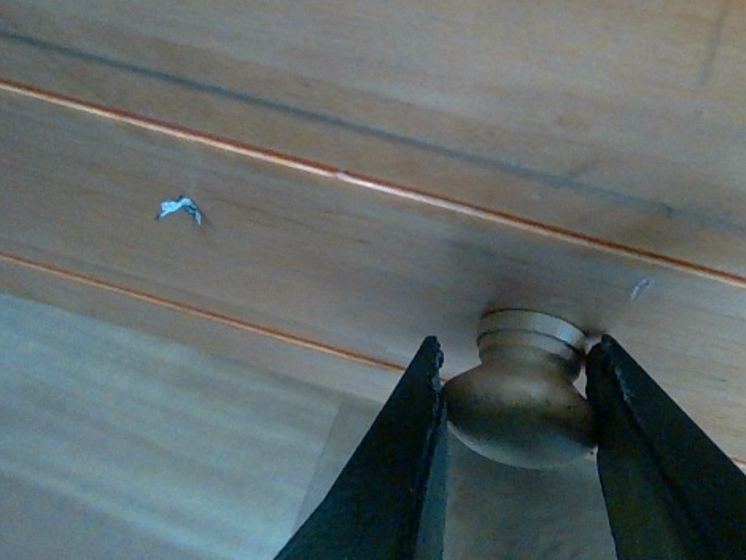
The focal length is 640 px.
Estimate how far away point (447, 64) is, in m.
0.061
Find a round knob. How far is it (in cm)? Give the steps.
Location: (517, 409)
Edges: (520, 311), (520, 465)
Size in pixels = 465 − 311 = 154 px
Physical size ≈ 2.1 cm
Depth = focal length × physical size / size in pixels = 640 × 2.1 / 154 = 8.7 cm
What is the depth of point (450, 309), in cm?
9.9
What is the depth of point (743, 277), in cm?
7.6
